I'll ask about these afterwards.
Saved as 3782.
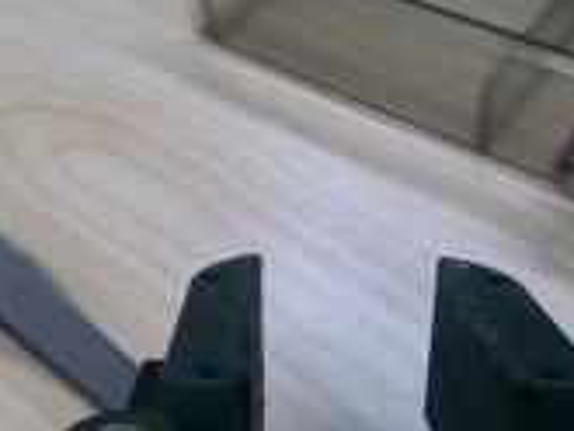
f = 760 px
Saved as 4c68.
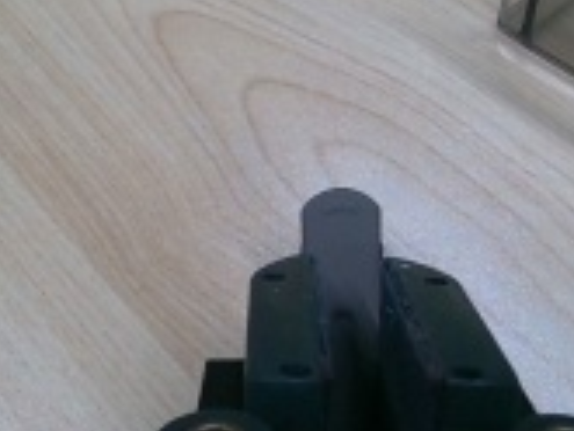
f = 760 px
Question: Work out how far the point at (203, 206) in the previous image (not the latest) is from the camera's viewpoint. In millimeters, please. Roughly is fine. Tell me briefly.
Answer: Estimated at 157 mm.

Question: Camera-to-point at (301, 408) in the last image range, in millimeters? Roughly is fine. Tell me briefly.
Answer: It's roughly 72 mm from the lens.

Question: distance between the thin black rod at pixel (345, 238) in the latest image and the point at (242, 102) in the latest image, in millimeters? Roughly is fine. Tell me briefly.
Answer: That's roughly 56 mm.

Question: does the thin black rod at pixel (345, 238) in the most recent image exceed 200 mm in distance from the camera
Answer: No

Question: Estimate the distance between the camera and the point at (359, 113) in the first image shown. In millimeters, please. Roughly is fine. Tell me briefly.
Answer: Estimated at 169 mm.

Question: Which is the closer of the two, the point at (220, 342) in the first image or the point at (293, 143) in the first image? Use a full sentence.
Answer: It looks like the point at (220, 342) in the first image is nearer.

